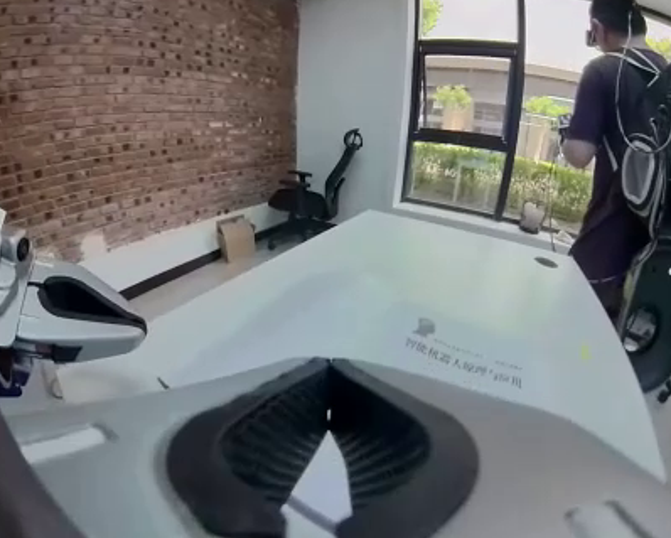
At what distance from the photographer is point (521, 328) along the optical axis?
1.024 feet

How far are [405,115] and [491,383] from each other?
2301 millimetres

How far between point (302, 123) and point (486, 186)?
6.307 ft

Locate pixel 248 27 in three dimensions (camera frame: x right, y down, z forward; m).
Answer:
(-0.718, -1.952, 1.463)

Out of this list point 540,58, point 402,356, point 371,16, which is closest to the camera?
point 402,356

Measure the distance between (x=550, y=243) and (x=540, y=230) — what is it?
21.1 cm

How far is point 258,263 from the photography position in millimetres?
2062

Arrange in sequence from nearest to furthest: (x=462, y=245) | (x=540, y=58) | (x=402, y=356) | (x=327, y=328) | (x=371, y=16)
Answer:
(x=402, y=356), (x=327, y=328), (x=462, y=245), (x=540, y=58), (x=371, y=16)

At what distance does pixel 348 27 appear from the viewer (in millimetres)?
1716

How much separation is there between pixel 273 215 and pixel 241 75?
135.6cm

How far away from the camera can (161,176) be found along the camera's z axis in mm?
1434

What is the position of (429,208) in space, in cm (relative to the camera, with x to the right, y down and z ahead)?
(89.6, -56.4, 229.1)

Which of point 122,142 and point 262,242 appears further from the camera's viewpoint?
point 262,242

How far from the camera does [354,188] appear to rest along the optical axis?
2.410 meters

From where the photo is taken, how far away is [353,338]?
0.299 m

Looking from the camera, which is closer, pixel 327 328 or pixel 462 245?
pixel 327 328

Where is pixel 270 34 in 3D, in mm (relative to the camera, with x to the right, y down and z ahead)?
(-583, -2074, 1660)

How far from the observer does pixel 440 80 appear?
180.4 cm

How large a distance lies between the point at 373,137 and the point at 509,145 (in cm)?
120.8

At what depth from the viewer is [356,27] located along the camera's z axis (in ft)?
5.540

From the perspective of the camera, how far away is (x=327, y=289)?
1.284 feet

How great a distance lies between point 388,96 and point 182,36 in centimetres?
169.6

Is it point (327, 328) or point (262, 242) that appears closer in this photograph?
point (327, 328)
